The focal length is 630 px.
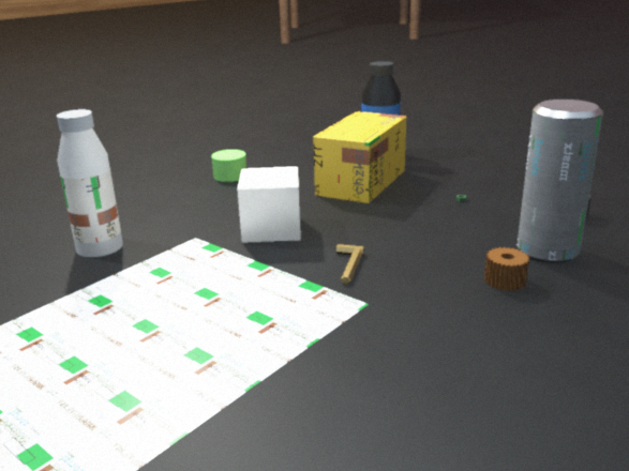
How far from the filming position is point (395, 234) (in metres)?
0.619

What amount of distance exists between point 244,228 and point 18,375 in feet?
0.810

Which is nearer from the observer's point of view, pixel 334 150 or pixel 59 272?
pixel 59 272

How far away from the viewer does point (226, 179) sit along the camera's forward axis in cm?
77.2

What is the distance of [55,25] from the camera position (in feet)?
8.573

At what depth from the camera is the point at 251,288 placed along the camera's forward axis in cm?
53.0

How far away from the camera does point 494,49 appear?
1.615 meters

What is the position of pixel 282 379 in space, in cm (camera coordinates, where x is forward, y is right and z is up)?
(41.8, -2.1, -9.6)

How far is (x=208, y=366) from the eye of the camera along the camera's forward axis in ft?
1.417

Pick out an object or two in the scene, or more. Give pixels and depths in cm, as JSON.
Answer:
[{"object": "cube", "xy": [269, 204], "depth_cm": 59.5}, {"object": "bottle", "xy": [88, 186], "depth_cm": 56.4}, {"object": "gear", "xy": [506, 269], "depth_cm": 50.7}]

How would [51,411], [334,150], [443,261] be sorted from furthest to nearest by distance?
[334,150] > [443,261] > [51,411]

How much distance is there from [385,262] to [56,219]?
0.367 meters

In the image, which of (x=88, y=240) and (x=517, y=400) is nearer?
(x=517, y=400)

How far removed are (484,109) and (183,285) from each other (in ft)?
2.305

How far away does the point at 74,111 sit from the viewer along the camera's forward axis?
56.4 cm

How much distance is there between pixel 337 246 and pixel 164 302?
166mm

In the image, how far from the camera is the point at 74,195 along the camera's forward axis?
0.567 metres

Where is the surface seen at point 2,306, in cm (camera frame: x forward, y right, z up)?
(51.3, -25.9, -5.9)
